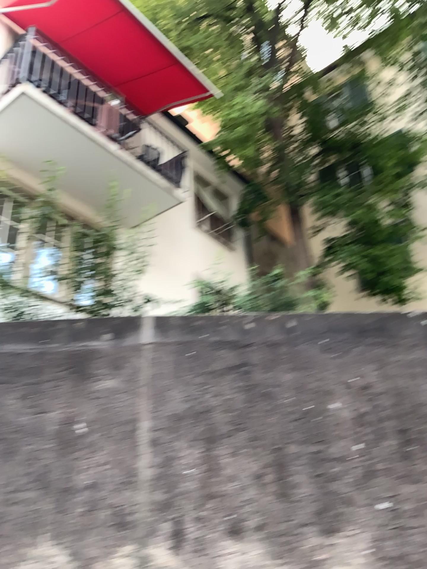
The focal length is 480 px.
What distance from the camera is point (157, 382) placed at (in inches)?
86.2

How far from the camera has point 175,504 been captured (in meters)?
1.94

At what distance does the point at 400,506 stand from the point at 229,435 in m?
0.77

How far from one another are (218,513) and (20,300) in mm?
3138

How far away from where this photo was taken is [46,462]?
1.99m

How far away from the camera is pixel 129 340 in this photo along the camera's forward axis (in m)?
2.28

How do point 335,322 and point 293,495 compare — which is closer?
point 293,495

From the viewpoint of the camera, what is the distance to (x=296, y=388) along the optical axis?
223 centimetres

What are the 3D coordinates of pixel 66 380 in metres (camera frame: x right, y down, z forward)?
(-0.67, 0.44, 2.17)

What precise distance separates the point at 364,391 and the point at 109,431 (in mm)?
1188

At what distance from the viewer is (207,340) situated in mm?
2303

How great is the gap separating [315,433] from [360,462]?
220 mm

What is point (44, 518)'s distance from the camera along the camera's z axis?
1890mm

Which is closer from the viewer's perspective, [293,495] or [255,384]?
[293,495]

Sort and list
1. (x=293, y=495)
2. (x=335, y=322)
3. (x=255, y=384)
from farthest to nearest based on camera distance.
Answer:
(x=335, y=322), (x=255, y=384), (x=293, y=495)

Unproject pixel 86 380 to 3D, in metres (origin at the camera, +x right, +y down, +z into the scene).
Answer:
(-0.58, 0.44, 2.17)

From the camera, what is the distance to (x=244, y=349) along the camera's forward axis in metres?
2.30

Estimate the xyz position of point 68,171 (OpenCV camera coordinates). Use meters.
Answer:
(-1.49, -1.15, 4.91)

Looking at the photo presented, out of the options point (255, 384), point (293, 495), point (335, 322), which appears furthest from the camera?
point (335, 322)

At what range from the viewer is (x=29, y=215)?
15.6 feet

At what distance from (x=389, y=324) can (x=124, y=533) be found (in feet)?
5.11

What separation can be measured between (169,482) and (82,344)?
0.74 meters
